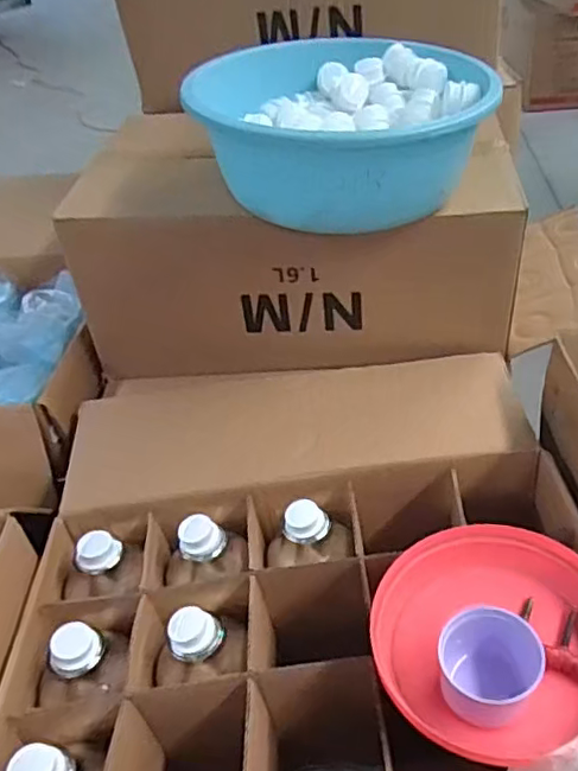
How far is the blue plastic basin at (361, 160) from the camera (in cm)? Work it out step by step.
Edge pixels: (179, 98), (502, 98)
Actual size ≈ 40.3 cm
Apparent size = 502 - 179 = 323 px
Focal length ≈ 680 px
Distance = focal length × actual size / apparent size = 680 × 40.3 / 323 = 84.8 cm
